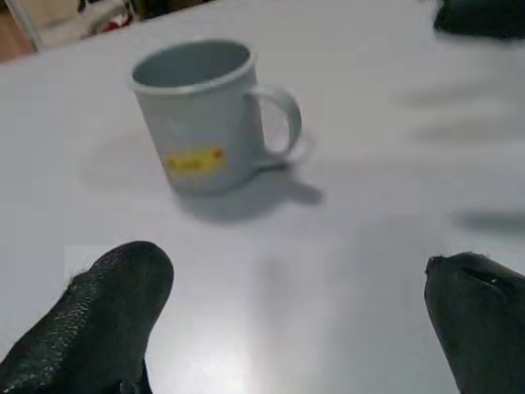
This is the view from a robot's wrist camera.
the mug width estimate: 8.7 centimetres
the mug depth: 23.7 centimetres
